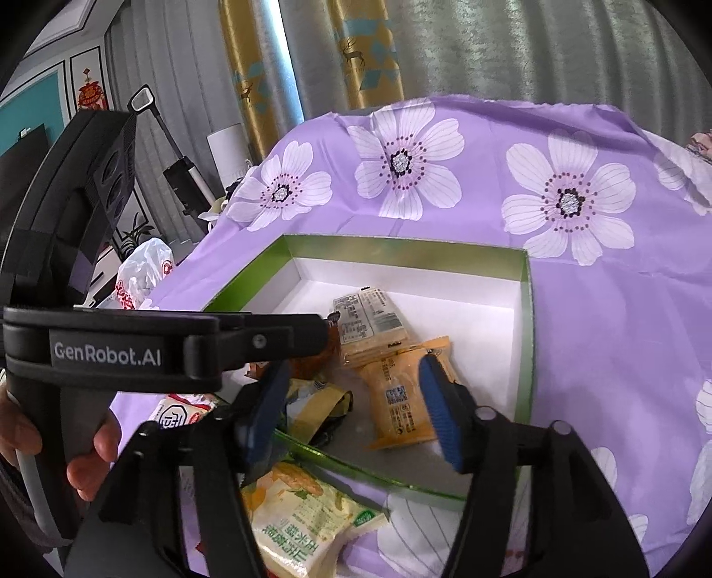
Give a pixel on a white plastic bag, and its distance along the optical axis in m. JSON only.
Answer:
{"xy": [142, 276], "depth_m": 0.629}

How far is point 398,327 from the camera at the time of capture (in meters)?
0.213

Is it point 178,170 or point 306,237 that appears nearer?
point 306,237

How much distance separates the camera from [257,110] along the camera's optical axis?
3.040 ft

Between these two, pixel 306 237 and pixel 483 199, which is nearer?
pixel 306 237

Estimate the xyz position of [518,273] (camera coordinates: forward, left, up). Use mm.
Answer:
(215, -145, 15)

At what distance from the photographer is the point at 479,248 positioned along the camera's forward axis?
0.220m

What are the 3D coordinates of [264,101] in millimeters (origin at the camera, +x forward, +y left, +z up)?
(902, 390, 798)

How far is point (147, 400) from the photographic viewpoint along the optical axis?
0.229m

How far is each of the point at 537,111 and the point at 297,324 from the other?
42.9 cm

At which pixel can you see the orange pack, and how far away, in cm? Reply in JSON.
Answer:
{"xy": [400, 395], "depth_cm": 17.2}

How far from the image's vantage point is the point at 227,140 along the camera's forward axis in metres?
0.899

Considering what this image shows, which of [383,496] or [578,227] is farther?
[578,227]

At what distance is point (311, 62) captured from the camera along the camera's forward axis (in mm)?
718

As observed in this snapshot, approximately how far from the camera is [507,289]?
231 mm

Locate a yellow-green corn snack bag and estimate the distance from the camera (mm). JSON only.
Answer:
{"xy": [302, 520], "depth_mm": 117}

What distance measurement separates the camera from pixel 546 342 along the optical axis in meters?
0.202

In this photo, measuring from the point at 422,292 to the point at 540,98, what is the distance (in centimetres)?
77.1

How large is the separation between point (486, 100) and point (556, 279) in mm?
286

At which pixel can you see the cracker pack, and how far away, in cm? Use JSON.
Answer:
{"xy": [370, 318], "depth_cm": 23.7}

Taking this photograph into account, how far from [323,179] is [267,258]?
1.027 ft
